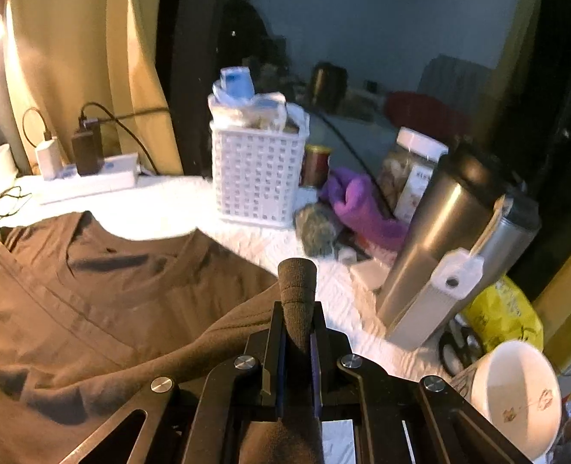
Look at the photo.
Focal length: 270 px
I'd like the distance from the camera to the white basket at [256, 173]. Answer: 26.7 cm.
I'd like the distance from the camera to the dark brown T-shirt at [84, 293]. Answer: 19.4 cm.
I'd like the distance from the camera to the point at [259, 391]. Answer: 6.8 cm.
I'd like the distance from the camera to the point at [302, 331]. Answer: 10.0 cm.
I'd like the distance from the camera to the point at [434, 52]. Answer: 38.7 cm.
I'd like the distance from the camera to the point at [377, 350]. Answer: 20.1 cm.
